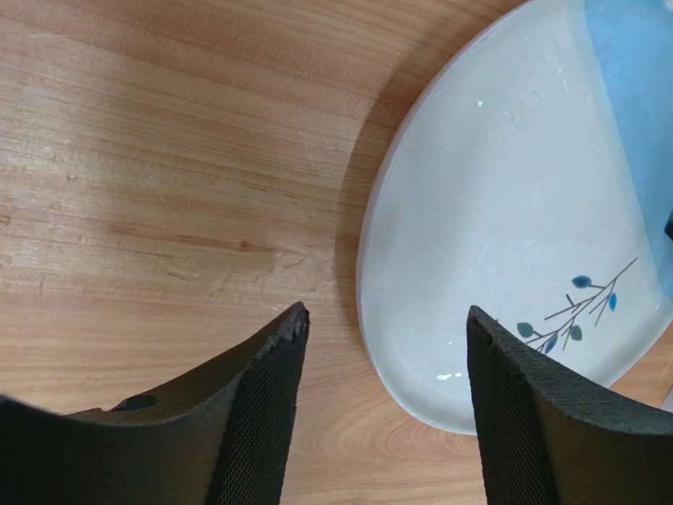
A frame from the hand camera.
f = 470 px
Question: Find the distance between pixel (89, 293) and the camera.
(A) 7.1cm (B) 3.4cm (C) 15.0cm
Answer: C

Question: Okay, pixel (565, 240) versus pixel (520, 461): which one's closer to the camera?
(A) pixel (565, 240) (B) pixel (520, 461)
Answer: B

Question: Let me check the distance from pixel (565, 240) to pixel (353, 179).
(A) 5.4cm (B) 10.8cm (C) 7.7cm
Answer: B

Question: What is the distance between the camera and pixel (492, 381)?
(A) 6.2cm (B) 10.5cm
Answer: B

Question: What's the 3D distance pixel (652, 364) to pixel (520, 461)?
(A) 27.2cm (B) 14.9cm
Answer: A

Question: Hey, which is nearer the camera, pixel (198, 373) or pixel (353, 179)?
(A) pixel (198, 373) (B) pixel (353, 179)
Answer: A

Question: quick q: pixel (652, 364) under 14cm from the cam?
(A) No (B) Yes
Answer: A

